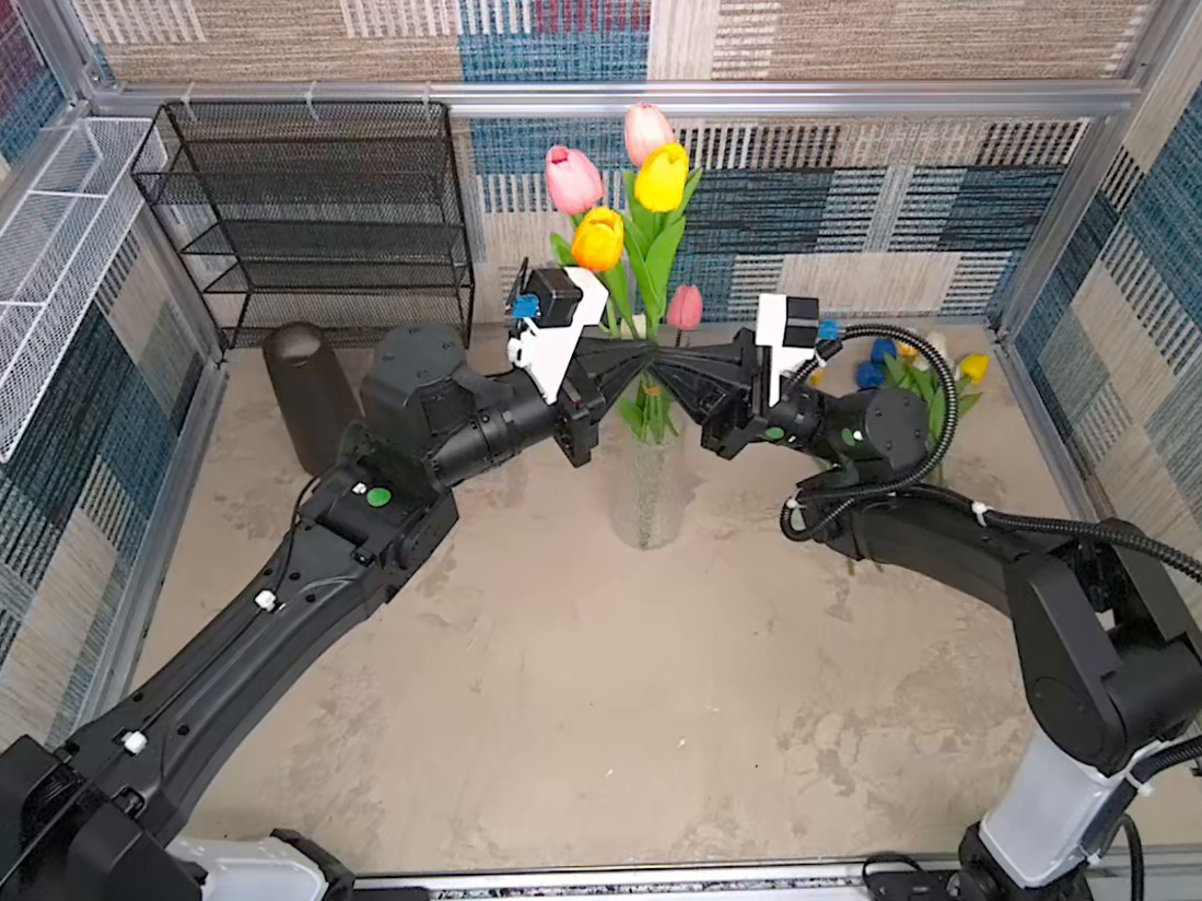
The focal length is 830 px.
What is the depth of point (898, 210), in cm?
115.1
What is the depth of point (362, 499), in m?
0.54
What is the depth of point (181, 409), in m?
1.19
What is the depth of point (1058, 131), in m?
1.05
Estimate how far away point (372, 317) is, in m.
1.25
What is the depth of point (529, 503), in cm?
105.4
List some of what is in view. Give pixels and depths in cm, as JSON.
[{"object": "aluminium frame crossbar", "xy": [1108, 98], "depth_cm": 99.2}, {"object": "black wire shelf rack", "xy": [342, 220], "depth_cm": 113.0}]
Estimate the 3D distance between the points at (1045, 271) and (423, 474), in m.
1.03
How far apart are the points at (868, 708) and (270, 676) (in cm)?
62.4
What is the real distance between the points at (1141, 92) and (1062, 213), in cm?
18.8
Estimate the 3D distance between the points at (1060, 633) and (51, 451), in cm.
94.5
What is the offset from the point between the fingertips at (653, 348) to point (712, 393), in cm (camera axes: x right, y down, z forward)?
5.5, 3.4, 5.4
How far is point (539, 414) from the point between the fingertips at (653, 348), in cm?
11.6
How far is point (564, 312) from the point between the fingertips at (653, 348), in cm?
12.5
